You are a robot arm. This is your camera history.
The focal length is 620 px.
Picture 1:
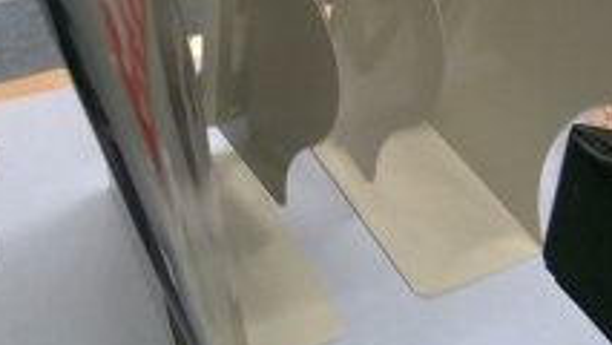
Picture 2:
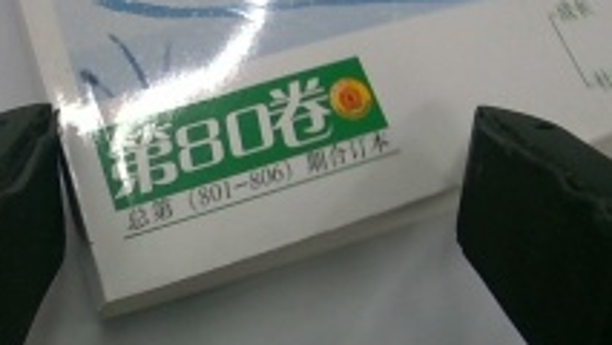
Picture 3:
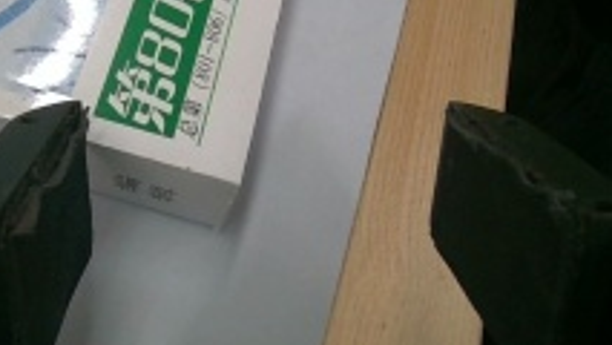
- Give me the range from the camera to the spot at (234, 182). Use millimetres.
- ~104 millimeters
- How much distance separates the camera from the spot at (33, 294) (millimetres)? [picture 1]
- ~310 millimeters
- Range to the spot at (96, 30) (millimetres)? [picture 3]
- ~107 millimeters
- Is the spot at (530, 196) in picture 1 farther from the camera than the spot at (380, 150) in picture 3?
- yes
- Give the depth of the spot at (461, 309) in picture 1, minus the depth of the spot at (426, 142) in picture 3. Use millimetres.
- 180 millimeters
